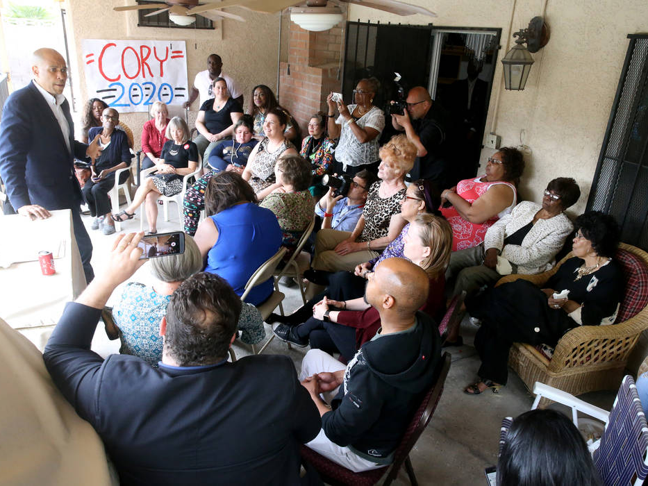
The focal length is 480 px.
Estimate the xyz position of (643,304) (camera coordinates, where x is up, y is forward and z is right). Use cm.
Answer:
(-32, 249, 169)

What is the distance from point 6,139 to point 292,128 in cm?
287

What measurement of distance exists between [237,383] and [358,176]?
2.46m

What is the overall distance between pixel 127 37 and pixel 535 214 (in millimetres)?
5333

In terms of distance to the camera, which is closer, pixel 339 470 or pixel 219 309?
pixel 219 309

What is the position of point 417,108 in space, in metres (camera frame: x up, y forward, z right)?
(1.13, 3.98, 0.78)

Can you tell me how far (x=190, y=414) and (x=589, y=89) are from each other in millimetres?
3155

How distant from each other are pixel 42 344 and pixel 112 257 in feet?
2.33

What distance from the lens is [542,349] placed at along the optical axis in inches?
101

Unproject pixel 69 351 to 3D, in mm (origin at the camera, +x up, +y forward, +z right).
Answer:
(-271, 1201, -634)

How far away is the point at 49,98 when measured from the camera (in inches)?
111

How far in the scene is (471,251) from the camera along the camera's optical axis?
3279 millimetres

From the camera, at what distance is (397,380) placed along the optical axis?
1475 millimetres

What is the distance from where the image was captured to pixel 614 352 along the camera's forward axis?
2.50 metres

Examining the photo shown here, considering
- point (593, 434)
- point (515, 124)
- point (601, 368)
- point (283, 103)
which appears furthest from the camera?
point (283, 103)

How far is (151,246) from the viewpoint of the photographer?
1.66m

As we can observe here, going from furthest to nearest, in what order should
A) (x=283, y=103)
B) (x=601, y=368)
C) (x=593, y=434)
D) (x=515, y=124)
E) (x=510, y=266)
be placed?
(x=283, y=103) → (x=515, y=124) → (x=510, y=266) → (x=601, y=368) → (x=593, y=434)

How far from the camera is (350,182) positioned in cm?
394

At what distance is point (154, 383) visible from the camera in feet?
3.65

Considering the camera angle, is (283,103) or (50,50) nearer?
(50,50)

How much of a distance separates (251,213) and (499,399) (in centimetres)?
170

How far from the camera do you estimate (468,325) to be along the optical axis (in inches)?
132

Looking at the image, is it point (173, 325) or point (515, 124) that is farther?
point (515, 124)
